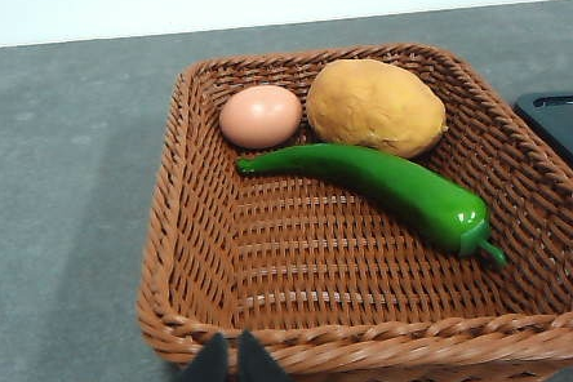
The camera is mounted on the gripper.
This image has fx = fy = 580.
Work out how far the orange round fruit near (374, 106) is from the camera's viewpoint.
359mm

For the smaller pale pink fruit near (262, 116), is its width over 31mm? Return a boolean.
True

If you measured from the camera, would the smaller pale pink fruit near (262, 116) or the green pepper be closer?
The green pepper

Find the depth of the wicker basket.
265mm

